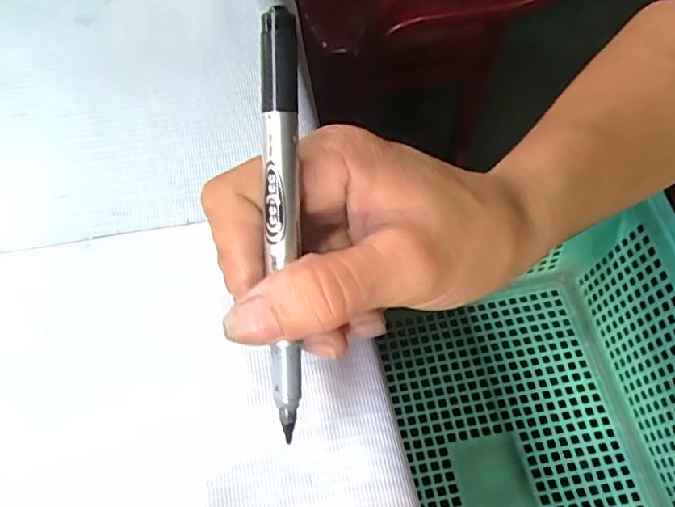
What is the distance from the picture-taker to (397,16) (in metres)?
0.639

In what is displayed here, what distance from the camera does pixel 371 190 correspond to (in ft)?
0.520

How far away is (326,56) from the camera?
75.5 centimetres

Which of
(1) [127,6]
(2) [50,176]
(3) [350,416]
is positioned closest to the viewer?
(3) [350,416]

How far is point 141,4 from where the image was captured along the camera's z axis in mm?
280

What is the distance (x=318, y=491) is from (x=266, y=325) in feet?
0.234

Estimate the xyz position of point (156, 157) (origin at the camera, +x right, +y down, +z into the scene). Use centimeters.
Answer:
(-8.2, -4.3, 23.8)

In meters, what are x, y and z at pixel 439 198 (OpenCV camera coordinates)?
(0.030, -0.016, 0.160)

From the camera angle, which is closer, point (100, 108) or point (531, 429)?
point (100, 108)

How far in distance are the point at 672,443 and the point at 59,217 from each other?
34.3 centimetres

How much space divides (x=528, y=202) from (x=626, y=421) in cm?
24.0

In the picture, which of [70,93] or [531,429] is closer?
[70,93]

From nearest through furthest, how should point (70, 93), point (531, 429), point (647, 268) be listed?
point (70, 93)
point (647, 268)
point (531, 429)

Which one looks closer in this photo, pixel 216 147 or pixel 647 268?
pixel 216 147

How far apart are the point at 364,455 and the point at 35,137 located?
199 mm

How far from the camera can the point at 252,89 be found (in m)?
0.259

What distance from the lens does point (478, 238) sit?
16.3 cm

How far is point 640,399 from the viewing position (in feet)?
1.099

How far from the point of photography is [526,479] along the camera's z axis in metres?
0.342

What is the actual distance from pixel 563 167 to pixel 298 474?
0.475 ft

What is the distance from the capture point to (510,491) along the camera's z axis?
0.339 m

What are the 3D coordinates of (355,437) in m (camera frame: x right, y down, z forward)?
(0.006, 0.064, 0.186)

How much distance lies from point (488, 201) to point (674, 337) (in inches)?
7.92
